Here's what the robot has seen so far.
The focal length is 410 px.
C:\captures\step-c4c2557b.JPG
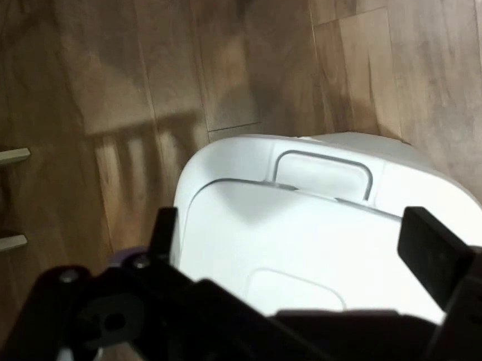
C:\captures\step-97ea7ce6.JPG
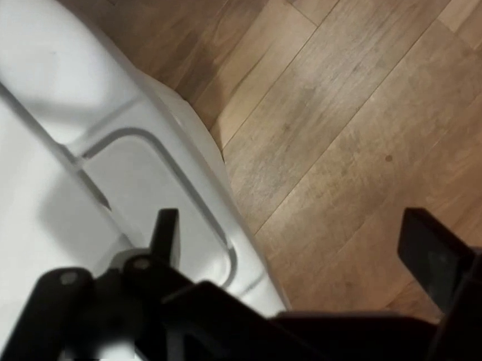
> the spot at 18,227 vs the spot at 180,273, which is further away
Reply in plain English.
The spot at 18,227 is the more distant one.
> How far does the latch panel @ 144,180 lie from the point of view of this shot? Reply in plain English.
179 millimetres from the camera.
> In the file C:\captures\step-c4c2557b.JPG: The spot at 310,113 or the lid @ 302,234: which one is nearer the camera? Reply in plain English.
The closer one is the lid @ 302,234.
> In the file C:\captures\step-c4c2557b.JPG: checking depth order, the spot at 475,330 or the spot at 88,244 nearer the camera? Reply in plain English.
The spot at 475,330, I think.
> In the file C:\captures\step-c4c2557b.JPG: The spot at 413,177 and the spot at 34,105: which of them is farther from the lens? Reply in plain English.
My answer is the spot at 34,105.
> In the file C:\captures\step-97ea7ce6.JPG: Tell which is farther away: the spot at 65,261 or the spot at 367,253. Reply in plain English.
The spot at 367,253 is further away.
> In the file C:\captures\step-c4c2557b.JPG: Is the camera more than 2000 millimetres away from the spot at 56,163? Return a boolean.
False
